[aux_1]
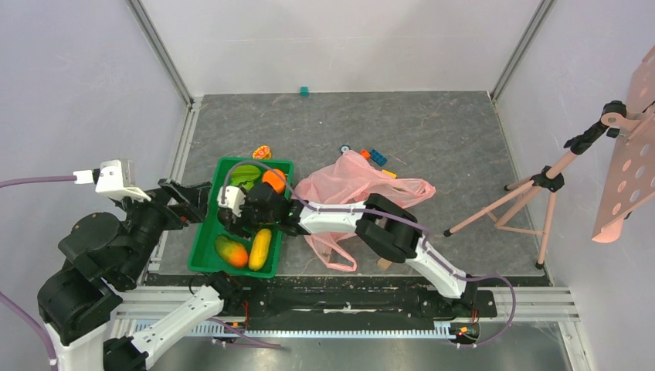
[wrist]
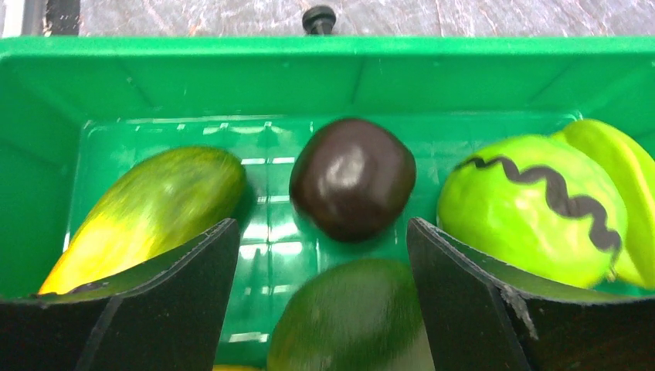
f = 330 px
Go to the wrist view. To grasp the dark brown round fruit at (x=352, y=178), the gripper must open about 6cm.
